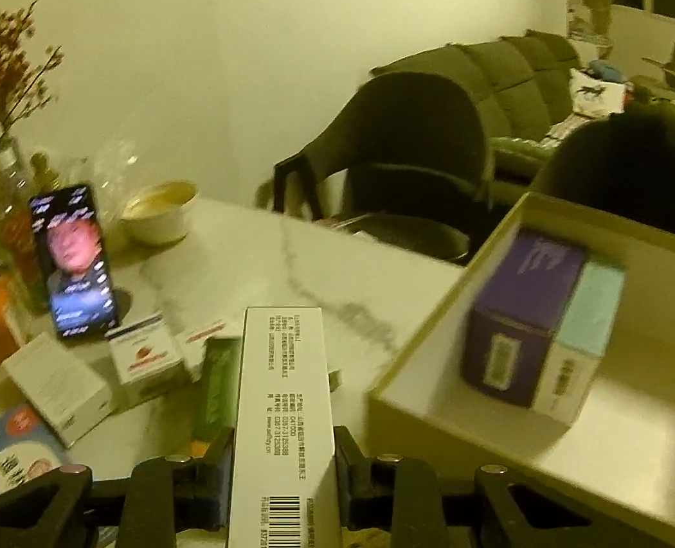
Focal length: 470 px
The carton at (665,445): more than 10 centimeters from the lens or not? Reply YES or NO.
YES
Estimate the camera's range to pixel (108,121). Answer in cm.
78 centimeters
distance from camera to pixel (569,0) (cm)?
327 centimeters
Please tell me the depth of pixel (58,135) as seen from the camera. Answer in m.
0.71 meters
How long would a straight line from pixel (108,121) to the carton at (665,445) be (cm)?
93 centimeters
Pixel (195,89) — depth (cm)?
92 centimeters
